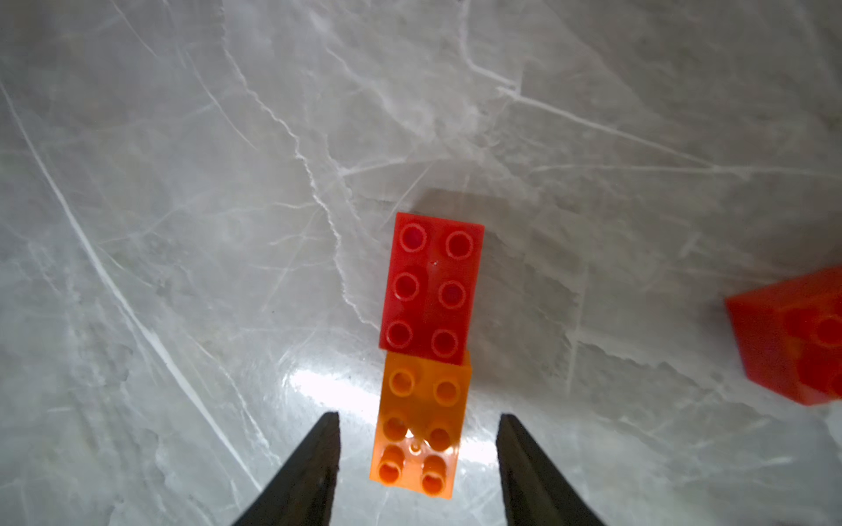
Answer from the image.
**Question:** What forward advance puts the fingertips level with the orange lego brick near (425,386)? Report lengths in inches. Just the number.
**Answer:** 0.6

